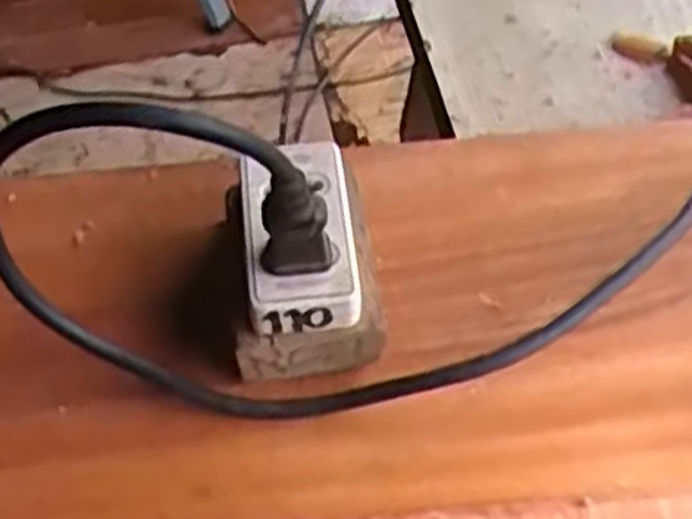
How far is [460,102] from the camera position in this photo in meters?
0.52

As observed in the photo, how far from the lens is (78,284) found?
45.0cm

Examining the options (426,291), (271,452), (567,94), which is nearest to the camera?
(271,452)

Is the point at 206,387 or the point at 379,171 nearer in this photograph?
the point at 206,387

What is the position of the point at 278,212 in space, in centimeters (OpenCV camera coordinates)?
(-2.4, -1.7, 35.1)

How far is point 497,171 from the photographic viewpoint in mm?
461

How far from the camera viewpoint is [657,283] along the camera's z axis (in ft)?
1.41

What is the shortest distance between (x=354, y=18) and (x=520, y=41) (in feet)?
4.37

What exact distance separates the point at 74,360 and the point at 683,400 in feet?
0.82

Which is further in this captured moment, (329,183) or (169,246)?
(169,246)

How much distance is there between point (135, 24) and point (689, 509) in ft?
4.95

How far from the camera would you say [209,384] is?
1.331 ft

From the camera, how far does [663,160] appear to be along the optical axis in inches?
18.34

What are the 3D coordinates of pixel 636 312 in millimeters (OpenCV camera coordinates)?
(123, 22, 425)

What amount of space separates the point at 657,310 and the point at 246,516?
193 mm

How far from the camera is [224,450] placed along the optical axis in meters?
0.39

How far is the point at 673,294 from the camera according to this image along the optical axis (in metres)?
0.43

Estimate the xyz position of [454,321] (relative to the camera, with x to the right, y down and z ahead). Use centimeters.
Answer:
(4.6, 2.6, 42.5)

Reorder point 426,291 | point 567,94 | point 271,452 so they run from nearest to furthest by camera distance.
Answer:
point 271,452 → point 426,291 → point 567,94

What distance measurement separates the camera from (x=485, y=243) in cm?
44.7

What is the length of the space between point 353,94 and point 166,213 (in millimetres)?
1297

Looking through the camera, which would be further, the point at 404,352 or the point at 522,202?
the point at 522,202

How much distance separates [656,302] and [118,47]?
1.54 meters
